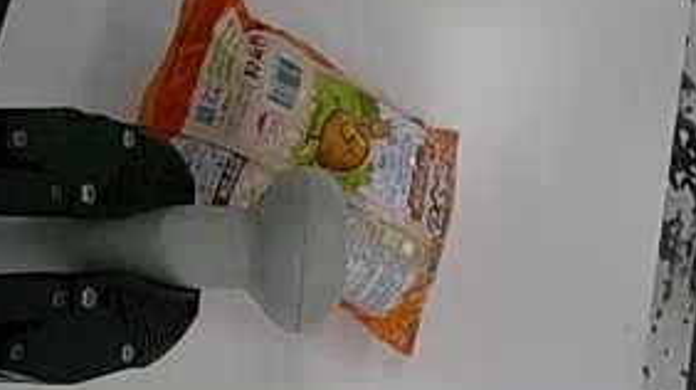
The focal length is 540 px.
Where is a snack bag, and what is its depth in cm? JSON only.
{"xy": [255, 104], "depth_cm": 28.4}
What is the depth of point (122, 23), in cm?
30.5
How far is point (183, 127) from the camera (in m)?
0.283
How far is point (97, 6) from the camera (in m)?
0.299
